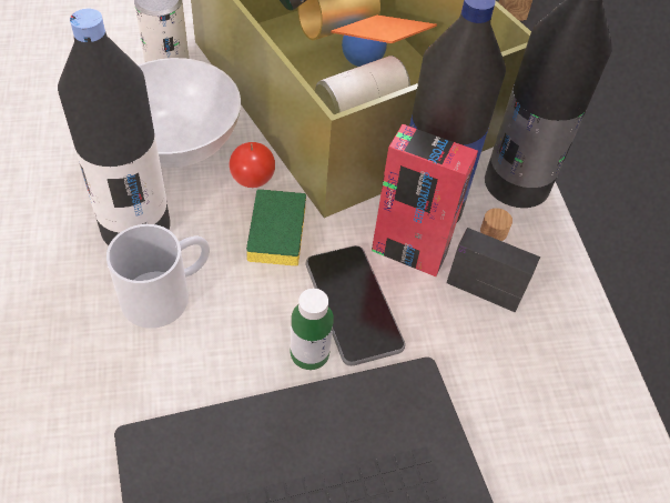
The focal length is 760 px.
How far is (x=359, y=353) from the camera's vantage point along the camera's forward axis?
85.1 cm

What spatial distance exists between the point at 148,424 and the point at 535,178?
21.63 inches

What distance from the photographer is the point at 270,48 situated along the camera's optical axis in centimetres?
91.4

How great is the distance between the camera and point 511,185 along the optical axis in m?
0.979

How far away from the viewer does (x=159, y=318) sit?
0.848 metres

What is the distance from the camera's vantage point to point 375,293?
2.953 ft

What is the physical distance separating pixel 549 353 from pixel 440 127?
286 mm

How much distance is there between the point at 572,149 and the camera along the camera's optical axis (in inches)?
80.42

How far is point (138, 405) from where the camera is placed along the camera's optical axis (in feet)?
2.638

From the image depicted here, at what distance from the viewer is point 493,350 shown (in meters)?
0.874

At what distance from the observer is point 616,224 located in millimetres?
1894

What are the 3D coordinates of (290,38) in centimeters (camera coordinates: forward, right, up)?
(118.4, -7.1, 33.3)

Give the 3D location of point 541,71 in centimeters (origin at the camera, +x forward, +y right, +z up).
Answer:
(84.1, 22.5, 19.6)

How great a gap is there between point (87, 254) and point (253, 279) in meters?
0.208

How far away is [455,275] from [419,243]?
58 mm

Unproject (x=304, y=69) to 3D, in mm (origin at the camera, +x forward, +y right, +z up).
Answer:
(1141, -46, 274)
